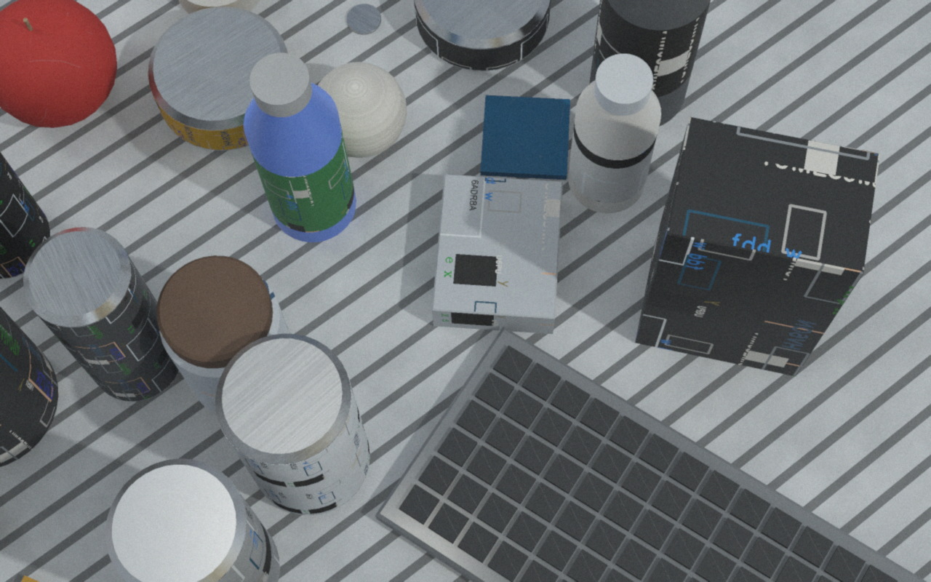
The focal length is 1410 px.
**Question:** Is the bottle at (299, 150) located more distant from the camera compared to point (153, 215)? Return a boolean.
**Answer:** False

**Question:** What is the depth value of the ball at (366, 107)? In cm, please. Round it. Tell me briefly.
**Answer:** Close to 81 centimeters.

**Question:** Is point (788, 513) in excess of 49 centimeters from the lens? Return a boolean.
**Answer:** True

**Question:** How far is point (493, 26) from where the picture was taken? In cm, please. Round it. Answer in a sentence.
**Answer:** I'd say 85 centimeters.

**Question:** How far into the scene is point (536, 292), counting from the camera? In cm, please. Round it. Answer in a sentence.
**Answer:** Point (536, 292) sits about 80 centimeters away.

**Question:** Tell me the distance from the viewpoint to the jar at (214, 319). In cm, please. Round it. Tell me briefly.
**Answer:** Approximately 71 centimeters.

**Question:** depth of point (684, 33)
In cm, please. Round it. Tell me briefly.
**Answer:** Looks like 77 centimeters.

**Question:** camera to point (584, 412) distance pls
In cm, please. Round it. Tell me briefly.
**Answer:** Maybe 79 centimeters.

